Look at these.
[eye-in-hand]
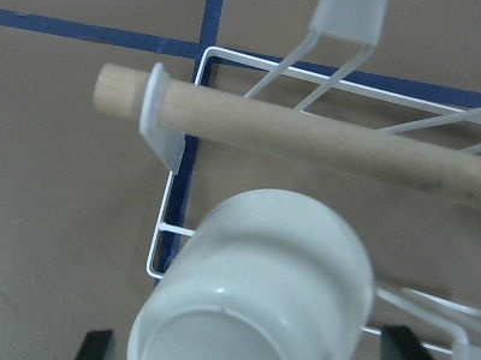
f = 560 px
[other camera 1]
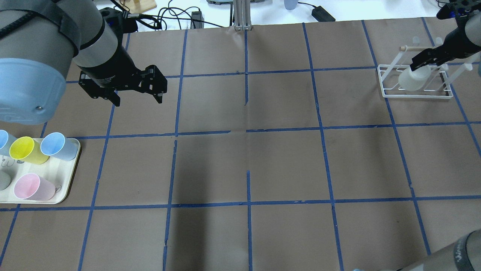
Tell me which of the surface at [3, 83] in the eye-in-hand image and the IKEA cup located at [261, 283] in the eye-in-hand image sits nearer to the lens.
the IKEA cup located at [261, 283] in the eye-in-hand image
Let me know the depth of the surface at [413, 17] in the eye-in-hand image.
~33.1 centimetres
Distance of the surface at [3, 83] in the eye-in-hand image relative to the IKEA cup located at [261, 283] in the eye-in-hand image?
~22.5 centimetres
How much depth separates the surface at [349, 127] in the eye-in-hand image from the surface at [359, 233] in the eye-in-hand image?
~17.2 centimetres
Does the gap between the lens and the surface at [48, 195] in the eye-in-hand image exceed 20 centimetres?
yes
